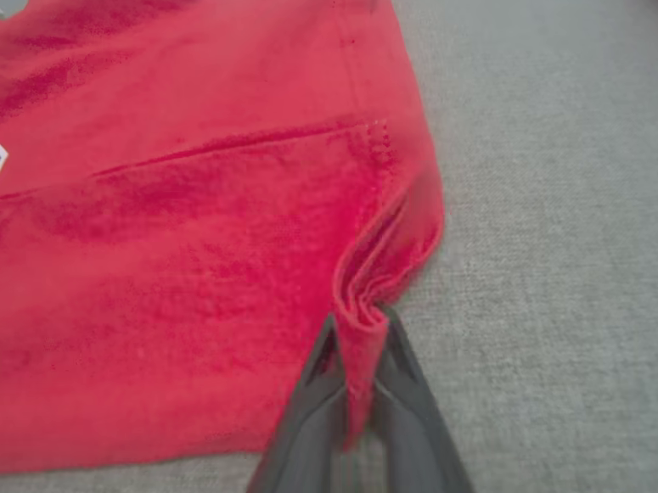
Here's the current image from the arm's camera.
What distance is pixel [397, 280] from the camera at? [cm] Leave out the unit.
9.8
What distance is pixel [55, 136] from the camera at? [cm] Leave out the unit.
14.9
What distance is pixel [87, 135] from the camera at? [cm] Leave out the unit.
14.5
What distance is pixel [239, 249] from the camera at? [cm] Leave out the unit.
10.8
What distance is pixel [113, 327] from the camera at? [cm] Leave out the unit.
9.9
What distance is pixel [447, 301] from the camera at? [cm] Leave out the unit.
9.7
